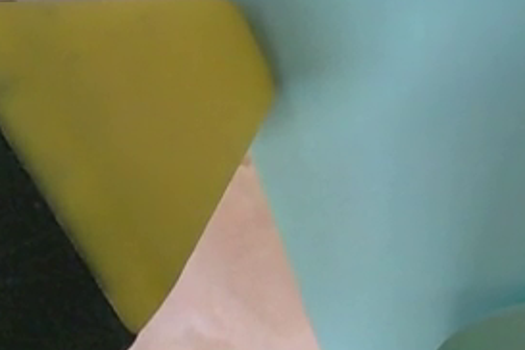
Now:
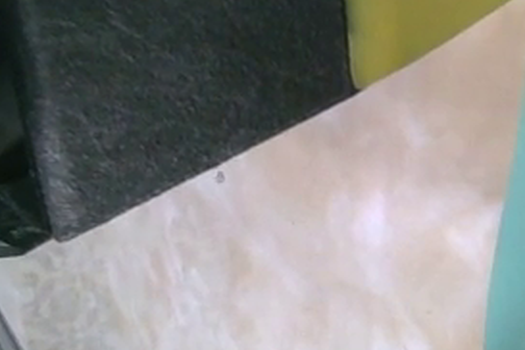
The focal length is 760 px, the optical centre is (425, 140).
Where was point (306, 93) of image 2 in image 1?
moved
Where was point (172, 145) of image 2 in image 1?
moved
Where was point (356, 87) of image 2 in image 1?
moved
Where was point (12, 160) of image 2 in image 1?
moved
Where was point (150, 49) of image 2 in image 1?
moved
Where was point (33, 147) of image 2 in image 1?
moved
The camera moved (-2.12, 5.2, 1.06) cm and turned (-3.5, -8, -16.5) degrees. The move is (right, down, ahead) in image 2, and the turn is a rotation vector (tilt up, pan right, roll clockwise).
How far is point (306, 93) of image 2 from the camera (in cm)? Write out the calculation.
Same point in image 1: it moved, so can't triangulate
Depth by eye: about 6.9 cm
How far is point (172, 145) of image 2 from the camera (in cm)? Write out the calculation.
Same point in image 1: it moved, so can't triangulate
Depth by eye: about 6.7 cm
